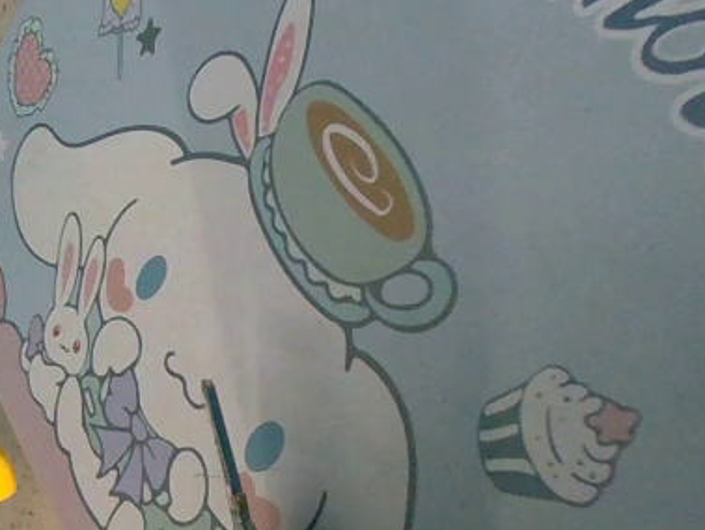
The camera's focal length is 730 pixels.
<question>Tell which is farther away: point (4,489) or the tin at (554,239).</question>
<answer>point (4,489)</answer>
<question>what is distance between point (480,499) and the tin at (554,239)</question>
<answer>~3.0 centimeters</answer>
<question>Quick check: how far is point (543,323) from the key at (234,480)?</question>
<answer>~4.4 centimeters</answer>
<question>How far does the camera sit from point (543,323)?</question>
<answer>~8.1 centimeters</answer>
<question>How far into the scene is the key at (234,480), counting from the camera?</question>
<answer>~9.4 centimeters</answer>
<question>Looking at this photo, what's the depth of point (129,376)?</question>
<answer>~11.5 centimeters</answer>
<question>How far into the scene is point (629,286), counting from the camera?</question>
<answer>~7.7 centimeters</answer>
